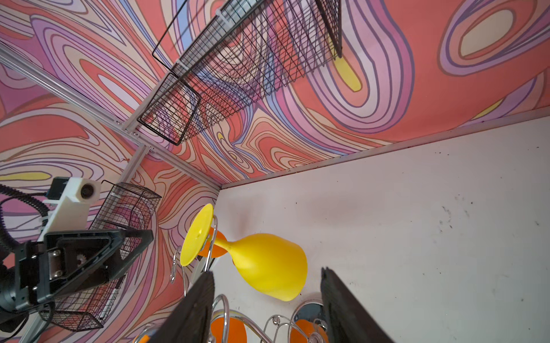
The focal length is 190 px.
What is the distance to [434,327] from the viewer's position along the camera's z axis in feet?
1.023

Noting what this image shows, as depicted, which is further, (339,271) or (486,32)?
(339,271)

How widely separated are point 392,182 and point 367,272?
0.203m

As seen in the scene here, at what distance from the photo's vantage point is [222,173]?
35.59 inches

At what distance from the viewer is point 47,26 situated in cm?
47.6

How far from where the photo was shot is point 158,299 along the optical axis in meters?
0.739

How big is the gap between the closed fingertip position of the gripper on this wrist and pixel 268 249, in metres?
0.178

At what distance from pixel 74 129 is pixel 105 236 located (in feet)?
2.124

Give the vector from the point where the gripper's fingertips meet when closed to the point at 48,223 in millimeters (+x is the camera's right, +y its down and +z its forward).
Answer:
(-254, 8, 133)

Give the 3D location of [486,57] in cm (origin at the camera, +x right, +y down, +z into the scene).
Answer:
(38.3, -18.3, 33.1)

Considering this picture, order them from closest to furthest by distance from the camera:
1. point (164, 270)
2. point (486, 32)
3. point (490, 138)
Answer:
point (486, 32), point (490, 138), point (164, 270)

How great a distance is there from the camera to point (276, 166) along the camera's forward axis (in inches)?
29.53

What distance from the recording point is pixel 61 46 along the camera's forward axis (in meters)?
0.517

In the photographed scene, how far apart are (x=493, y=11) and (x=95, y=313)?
3.549ft

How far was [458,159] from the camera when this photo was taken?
399mm

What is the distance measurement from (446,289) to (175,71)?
2.180ft

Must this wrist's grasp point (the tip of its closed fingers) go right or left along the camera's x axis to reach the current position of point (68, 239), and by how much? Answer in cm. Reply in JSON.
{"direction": "left", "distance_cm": 22.3}

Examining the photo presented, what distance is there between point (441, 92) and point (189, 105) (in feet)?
2.059

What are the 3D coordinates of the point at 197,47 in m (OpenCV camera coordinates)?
(-0.133, -0.235, 0.387)

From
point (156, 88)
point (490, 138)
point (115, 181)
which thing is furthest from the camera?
point (115, 181)

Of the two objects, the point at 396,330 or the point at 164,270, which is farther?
the point at 164,270

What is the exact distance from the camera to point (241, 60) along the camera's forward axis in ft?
1.463

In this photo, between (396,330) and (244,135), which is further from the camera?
(244,135)

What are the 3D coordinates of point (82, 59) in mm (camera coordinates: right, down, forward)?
(-506, -294, 538)

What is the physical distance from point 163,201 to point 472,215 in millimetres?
928

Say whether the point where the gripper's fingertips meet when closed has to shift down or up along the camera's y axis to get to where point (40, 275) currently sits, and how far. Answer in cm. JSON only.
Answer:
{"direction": "down", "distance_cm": 5.2}

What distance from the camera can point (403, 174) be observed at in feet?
1.485
